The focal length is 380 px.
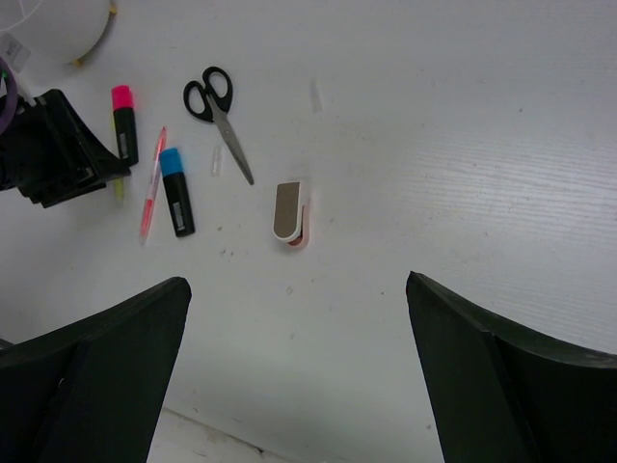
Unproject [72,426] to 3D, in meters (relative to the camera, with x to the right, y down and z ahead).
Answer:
(-0.049, 0.040, 0.077)

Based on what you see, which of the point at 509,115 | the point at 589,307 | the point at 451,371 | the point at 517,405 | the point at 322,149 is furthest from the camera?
the point at 322,149

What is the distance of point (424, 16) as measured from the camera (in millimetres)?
391

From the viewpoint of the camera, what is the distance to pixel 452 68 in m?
0.374

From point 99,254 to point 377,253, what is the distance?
345 millimetres

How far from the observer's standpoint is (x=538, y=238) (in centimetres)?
33.1

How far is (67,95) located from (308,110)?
1.200ft

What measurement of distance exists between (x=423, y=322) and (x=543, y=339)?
4.7 centimetres

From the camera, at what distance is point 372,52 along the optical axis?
403 millimetres

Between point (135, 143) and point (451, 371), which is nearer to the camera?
point (451, 371)

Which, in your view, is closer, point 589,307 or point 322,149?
point 589,307

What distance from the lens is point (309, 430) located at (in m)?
0.366

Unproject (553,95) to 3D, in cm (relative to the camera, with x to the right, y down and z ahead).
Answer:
(22.2, -12.6, 34.3)

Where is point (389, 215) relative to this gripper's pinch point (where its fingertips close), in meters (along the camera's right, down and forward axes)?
(0.083, -0.037, 0.224)

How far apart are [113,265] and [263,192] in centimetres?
21.4

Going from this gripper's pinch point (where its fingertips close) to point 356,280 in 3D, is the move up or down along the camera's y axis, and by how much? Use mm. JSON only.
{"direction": "down", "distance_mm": 26}

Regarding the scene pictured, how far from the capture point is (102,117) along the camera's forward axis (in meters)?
0.506

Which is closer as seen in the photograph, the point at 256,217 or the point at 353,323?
the point at 353,323

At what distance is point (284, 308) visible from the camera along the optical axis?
39.1 cm

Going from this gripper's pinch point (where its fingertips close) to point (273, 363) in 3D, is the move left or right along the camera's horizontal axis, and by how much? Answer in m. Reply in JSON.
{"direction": "left", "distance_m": 0.032}

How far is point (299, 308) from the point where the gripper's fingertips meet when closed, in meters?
0.244

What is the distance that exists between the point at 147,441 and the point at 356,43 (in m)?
0.412

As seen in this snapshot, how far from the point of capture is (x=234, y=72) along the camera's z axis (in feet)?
1.480

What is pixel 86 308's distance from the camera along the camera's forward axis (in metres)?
0.468

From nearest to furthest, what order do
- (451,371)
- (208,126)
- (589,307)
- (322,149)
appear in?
(451,371), (589,307), (322,149), (208,126)

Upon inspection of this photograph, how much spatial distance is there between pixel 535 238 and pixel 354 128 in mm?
201

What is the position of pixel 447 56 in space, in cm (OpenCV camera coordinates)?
(13.8, -17.8, 37.8)
